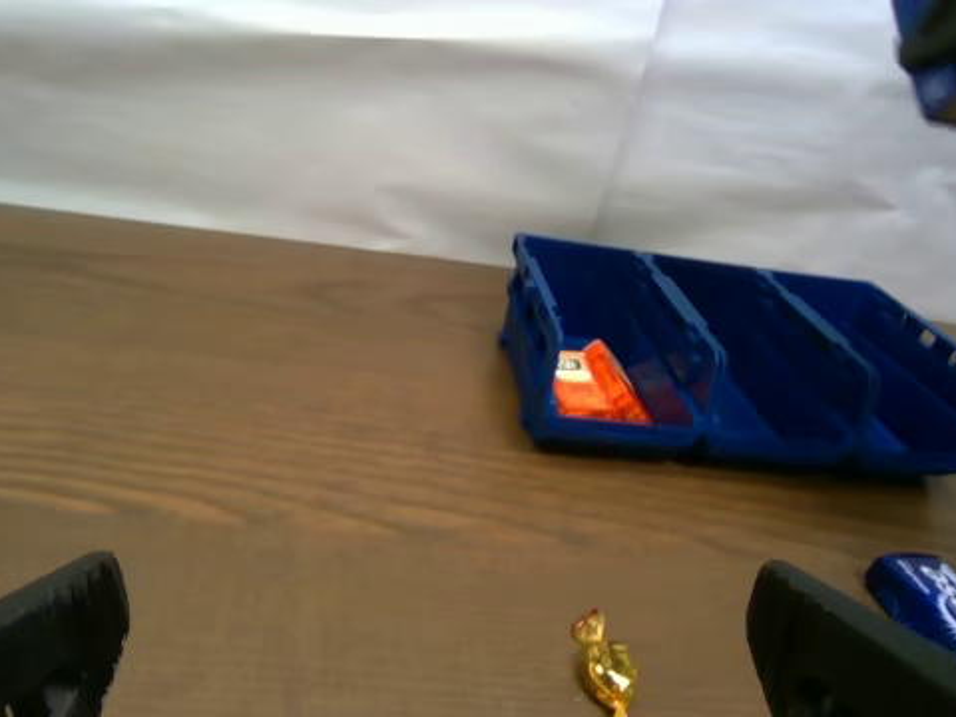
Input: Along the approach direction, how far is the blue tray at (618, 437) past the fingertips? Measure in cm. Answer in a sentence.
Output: For the fingertips to be even with the blue tray at (618, 437), the arm must advance 25.7 centimeters.
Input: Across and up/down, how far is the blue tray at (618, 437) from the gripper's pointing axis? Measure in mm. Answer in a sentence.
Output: In gripper coordinates, pointing the fingers straight at the blue tray at (618, 437) calls for a shift of 98 millimeters right and 137 millimeters down.
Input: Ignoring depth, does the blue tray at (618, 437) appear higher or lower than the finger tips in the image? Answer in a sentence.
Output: The blue tray at (618, 437) is higher in the image.
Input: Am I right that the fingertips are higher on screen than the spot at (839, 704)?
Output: Yes.
